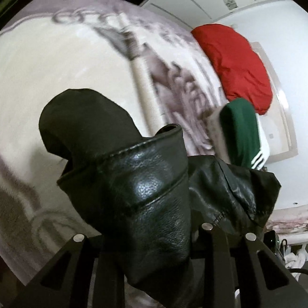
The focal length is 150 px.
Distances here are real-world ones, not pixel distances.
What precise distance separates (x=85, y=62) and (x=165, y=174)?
28.3cm

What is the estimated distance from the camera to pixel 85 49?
221 millimetres

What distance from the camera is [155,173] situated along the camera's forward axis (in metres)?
0.065

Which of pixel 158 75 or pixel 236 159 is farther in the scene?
pixel 236 159

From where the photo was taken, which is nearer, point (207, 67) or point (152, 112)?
point (152, 112)

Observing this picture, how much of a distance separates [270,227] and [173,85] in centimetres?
160.1

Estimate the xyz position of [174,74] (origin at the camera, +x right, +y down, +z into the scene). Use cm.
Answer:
(6.3, -25.2, 41.2)

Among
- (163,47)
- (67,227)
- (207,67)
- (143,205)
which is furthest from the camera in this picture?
(207,67)

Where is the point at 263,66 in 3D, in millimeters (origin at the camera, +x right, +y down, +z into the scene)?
(1015, -858, 890)

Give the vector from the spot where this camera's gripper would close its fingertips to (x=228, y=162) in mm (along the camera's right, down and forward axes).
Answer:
(281, -12, 386)

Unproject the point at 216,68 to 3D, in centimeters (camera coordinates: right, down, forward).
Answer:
(42.0, -59.6, 81.4)

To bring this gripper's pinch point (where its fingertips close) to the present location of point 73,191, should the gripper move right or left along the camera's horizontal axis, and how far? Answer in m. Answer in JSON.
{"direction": "left", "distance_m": 0.045}

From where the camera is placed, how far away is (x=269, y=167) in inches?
54.00

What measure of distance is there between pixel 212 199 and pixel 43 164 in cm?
22.6

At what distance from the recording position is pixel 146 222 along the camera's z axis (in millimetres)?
61

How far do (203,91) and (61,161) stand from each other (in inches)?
22.58

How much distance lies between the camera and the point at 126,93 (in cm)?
28.2

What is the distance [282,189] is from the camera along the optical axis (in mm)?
1314

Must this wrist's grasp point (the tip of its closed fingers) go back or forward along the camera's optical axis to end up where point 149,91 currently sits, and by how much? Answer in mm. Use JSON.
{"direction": "forward", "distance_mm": 169}

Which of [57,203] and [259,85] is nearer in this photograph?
[57,203]

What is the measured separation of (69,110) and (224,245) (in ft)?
0.354

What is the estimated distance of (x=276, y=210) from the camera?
4.013ft

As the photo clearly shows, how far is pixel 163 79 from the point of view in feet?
1.193

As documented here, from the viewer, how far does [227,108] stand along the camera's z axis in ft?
1.456

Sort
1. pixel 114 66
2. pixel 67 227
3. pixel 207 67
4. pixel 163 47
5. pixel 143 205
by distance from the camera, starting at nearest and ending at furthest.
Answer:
pixel 143 205 < pixel 67 227 < pixel 114 66 < pixel 163 47 < pixel 207 67

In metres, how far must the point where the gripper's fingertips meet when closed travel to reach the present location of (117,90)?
0.235

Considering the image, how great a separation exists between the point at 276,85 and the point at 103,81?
1666mm
